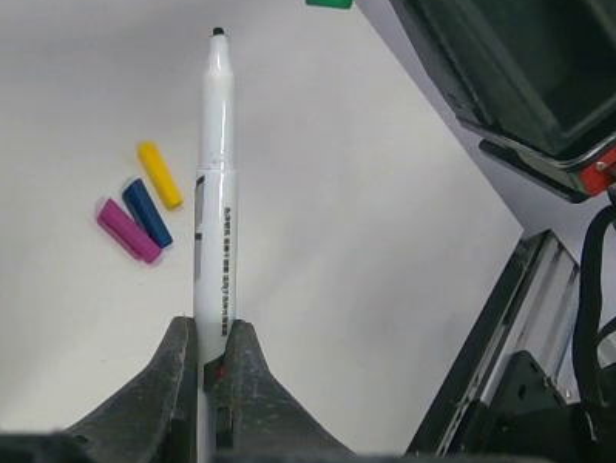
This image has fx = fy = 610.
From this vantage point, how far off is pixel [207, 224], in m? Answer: 0.133
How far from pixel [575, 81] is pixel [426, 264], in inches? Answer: 14.8
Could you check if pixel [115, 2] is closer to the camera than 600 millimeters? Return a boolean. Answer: True
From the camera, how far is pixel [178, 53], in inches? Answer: 16.5
